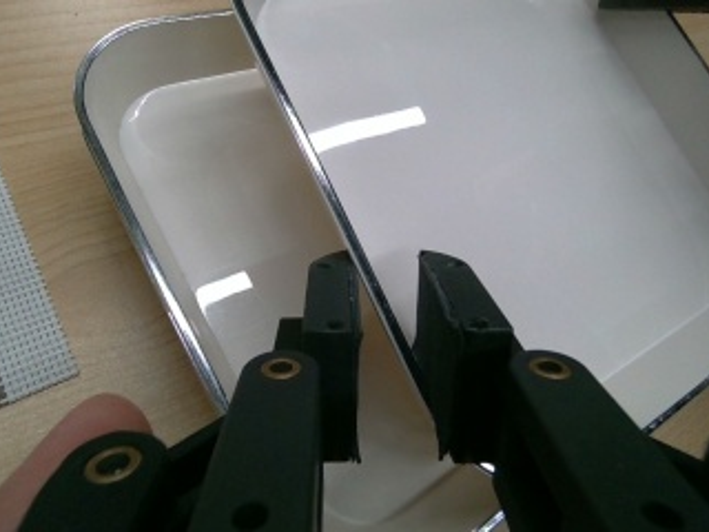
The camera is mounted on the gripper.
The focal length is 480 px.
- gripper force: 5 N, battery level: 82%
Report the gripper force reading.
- The gripper force is 5 N.
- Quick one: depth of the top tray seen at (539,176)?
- That's 16.5 centimeters.
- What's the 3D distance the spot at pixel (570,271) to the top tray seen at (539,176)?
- Somewhere around 3.4 centimeters.
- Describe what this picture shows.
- A black two-jawed gripper is positioned around the rim of a white tray that overlaps another white tray on a wooden surface.
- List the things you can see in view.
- Two white trays with dark or metallic-looking rims, a black gripper, a fingertip, a grey woven-looking mat and a wooden surface are in view.
